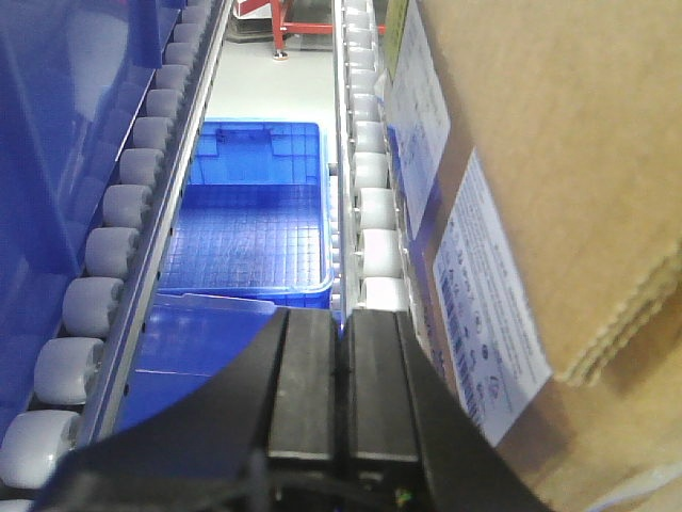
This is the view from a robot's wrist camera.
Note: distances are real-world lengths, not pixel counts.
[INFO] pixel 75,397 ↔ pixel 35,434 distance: 22 mm.
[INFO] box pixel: 565,160
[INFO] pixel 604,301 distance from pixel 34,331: 232 mm.
